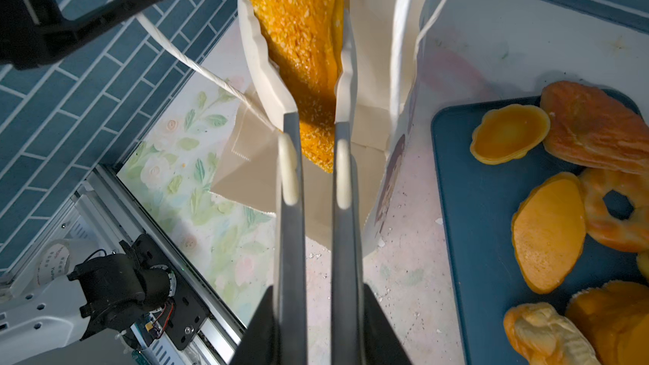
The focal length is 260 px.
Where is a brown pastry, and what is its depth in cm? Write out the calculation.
Location: (599, 135)
Opposite edges: (597, 167), (611, 97)
Span in the image = √((611 − 597)² + (167 − 97)²) = 71 px
Physical span ≈ 8.7 cm
Depth = focal length × physical span / span in the image = 260 × 8.7 / 71 = 31.9 cm
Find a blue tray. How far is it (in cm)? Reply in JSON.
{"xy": [482, 191], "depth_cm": 38.2}
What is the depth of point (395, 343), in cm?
6.6
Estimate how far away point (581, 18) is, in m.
0.43
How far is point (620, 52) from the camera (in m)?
0.40
